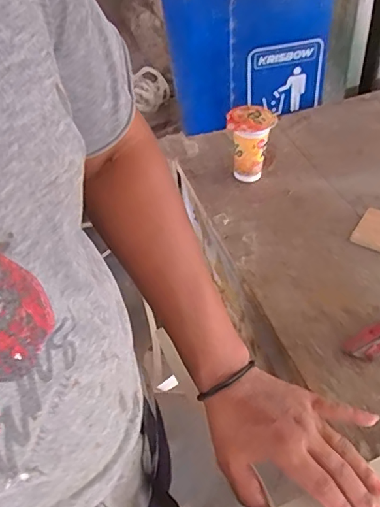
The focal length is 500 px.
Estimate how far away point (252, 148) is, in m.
0.71
